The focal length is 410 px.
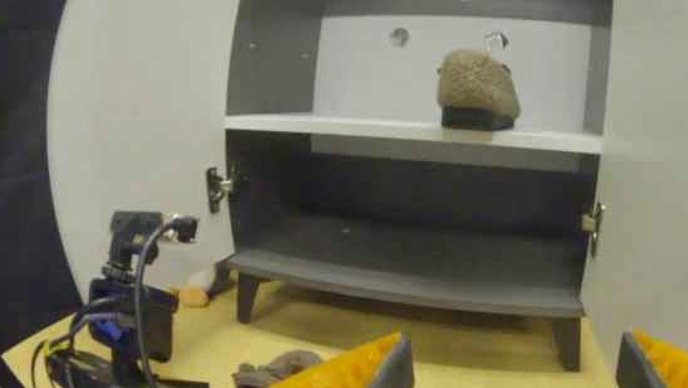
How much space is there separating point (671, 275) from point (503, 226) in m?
0.491

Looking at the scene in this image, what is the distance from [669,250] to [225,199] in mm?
496

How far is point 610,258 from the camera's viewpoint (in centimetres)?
27.3

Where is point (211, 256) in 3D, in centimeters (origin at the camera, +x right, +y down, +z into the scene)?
(-18.2, 8.9, 51.1)

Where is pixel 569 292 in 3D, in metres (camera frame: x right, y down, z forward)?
(0.239, 0.130, 0.382)

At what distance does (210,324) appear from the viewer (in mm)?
566

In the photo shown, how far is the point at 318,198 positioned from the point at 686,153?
667 mm

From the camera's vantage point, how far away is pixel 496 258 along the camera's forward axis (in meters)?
0.505

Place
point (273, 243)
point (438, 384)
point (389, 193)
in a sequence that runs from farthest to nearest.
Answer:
point (389, 193), point (273, 243), point (438, 384)

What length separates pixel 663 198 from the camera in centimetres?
17.8

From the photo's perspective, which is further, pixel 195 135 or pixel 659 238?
pixel 195 135

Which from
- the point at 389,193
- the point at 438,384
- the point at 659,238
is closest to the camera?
the point at 659,238

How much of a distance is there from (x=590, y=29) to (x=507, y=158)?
0.287 metres

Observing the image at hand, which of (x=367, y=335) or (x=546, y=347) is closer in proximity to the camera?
(x=546, y=347)

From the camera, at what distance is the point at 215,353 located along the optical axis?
49.7cm

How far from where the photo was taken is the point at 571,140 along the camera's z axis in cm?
34.0

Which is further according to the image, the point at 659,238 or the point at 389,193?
the point at 389,193

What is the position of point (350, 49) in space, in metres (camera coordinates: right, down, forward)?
(-0.005, -0.292, 0.701)

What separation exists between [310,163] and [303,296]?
0.892ft

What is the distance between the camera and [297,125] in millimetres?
461

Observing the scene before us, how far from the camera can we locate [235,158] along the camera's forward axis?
0.543 meters

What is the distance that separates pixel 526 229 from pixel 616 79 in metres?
0.395

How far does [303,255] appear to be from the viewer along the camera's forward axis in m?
0.545
